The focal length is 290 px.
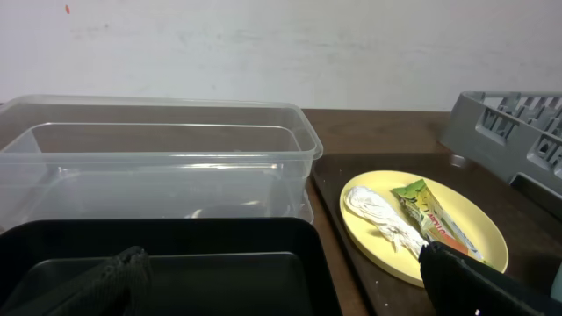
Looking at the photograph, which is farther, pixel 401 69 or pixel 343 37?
pixel 401 69

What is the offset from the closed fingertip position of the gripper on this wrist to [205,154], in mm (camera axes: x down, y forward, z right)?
(-37, 154, -67)

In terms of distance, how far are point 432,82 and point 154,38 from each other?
1.996ft

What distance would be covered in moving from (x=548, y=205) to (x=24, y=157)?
0.60m

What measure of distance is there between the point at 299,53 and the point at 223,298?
47.4 centimetres

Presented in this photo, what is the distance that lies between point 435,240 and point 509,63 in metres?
0.62

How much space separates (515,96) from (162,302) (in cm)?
71.2

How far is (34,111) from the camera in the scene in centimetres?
31.1

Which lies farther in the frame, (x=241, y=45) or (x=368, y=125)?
(x=368, y=125)

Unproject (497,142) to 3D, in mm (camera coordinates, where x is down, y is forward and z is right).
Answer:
(-25, 458, 347)

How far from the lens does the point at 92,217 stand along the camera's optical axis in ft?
0.87

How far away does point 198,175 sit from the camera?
0.26 metres

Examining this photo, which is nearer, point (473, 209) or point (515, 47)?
point (473, 209)

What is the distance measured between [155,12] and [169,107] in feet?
0.81

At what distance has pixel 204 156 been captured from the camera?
0.817 ft

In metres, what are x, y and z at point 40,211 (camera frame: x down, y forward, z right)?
(0.047, 0.253, -0.217)

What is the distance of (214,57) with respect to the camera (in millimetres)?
542

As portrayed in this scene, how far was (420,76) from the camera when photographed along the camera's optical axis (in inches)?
25.92

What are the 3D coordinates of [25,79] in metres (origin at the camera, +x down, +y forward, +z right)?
(-0.138, 0.495, -0.452)

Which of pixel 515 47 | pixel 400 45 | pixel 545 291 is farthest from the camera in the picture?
pixel 515 47

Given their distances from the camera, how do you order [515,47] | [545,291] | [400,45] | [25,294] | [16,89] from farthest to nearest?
[515,47]
[400,45]
[16,89]
[545,291]
[25,294]

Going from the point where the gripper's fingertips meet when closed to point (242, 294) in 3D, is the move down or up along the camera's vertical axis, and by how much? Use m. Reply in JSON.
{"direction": "down", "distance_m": 0.086}

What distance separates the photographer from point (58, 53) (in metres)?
0.48

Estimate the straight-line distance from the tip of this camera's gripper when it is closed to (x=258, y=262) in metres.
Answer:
0.20

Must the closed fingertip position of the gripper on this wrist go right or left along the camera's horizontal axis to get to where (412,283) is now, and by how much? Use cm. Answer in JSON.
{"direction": "right", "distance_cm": 12.7}

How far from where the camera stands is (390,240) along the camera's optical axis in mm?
320

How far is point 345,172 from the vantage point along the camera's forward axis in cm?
43.4
